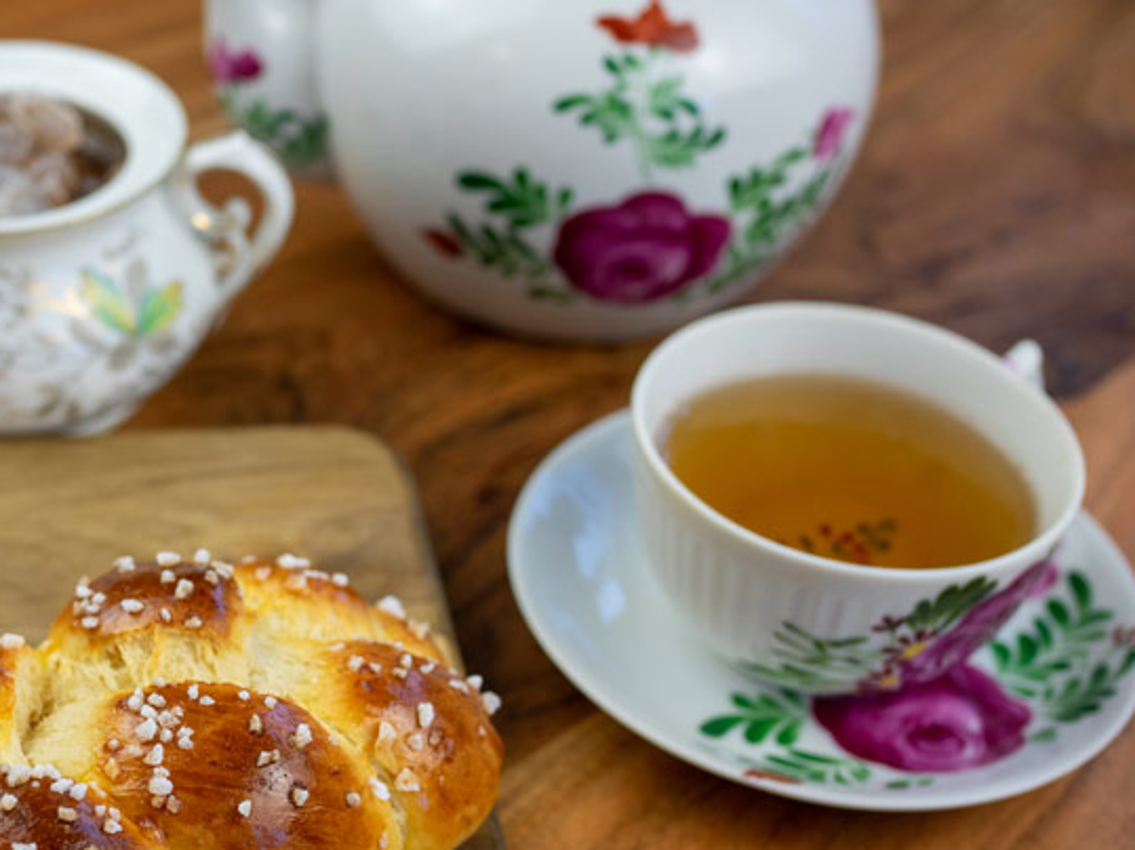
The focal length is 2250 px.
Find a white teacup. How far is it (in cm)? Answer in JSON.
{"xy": [813, 590], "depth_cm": 48.0}
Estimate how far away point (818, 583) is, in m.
0.479
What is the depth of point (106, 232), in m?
0.549
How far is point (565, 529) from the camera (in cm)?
55.2
